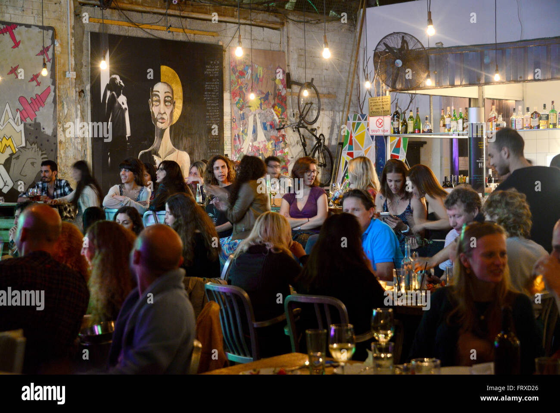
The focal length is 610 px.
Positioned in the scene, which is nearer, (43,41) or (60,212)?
(60,212)

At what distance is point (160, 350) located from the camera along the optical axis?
223 cm

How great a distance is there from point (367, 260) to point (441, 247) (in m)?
2.36

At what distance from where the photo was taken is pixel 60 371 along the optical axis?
2.73 meters

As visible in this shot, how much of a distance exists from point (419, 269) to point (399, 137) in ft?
20.2

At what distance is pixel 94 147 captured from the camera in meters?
9.63

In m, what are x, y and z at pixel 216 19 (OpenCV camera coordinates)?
(-1.14, -3.38, 11.01)

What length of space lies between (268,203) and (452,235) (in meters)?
1.90

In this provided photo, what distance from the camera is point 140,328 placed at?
2.28 meters

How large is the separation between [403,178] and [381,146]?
12.7ft

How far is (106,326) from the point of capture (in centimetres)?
316

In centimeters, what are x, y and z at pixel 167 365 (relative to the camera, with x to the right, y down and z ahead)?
(-41, 58, 224)

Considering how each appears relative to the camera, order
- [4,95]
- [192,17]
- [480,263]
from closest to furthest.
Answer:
1. [480,263]
2. [4,95]
3. [192,17]

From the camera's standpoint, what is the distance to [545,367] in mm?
1977

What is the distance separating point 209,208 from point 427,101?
217 inches

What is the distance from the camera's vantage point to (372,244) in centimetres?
452

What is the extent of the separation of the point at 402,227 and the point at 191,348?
3.39m

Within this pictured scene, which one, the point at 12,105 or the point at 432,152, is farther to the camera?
the point at 432,152

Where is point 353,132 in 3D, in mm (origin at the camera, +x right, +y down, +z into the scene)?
(1306, -1318, 10898)

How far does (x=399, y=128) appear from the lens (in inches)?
373

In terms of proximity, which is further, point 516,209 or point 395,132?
point 395,132

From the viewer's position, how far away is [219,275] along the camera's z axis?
15.2 feet

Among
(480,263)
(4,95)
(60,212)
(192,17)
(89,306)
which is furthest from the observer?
(192,17)
